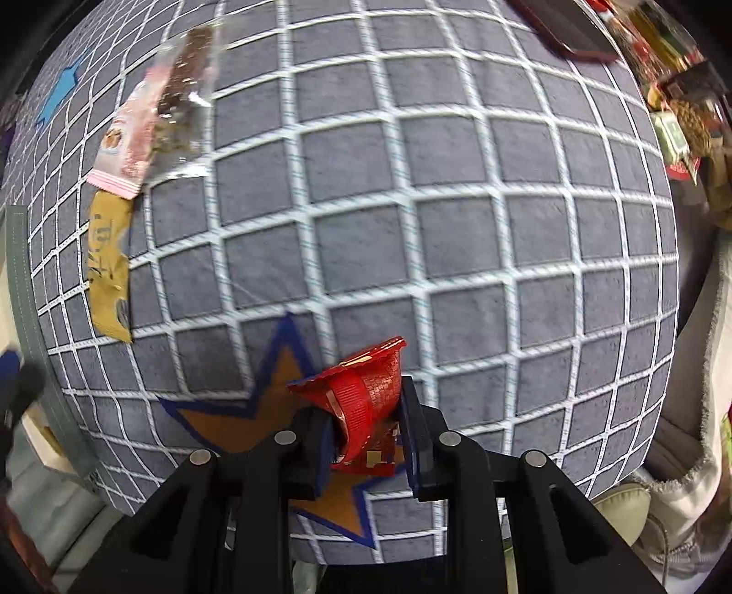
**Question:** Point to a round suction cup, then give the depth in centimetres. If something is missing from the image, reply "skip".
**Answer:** skip

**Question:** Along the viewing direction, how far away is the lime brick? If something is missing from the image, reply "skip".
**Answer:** skip

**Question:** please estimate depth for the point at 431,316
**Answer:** 13.1 cm

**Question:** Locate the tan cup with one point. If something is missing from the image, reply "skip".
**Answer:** skip

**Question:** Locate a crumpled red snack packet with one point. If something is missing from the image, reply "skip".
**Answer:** 366,388

